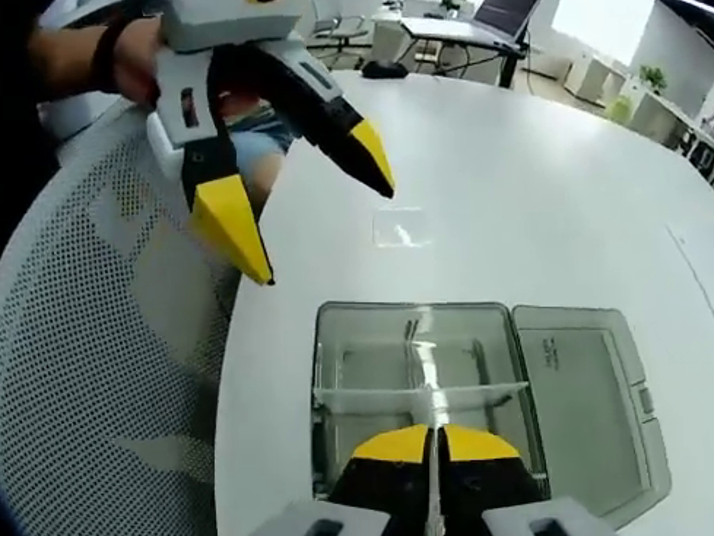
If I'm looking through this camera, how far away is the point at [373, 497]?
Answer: Close to 5.9 centimeters.
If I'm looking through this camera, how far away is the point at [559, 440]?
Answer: Close to 14.0 centimeters.
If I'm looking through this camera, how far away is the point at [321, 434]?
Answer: Close to 13.8 centimeters.
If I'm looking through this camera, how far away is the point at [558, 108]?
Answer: Close to 56.9 centimeters.
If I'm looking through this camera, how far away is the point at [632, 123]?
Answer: Close to 233.8 centimeters.
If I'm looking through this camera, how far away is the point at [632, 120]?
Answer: Close to 231.3 centimeters.
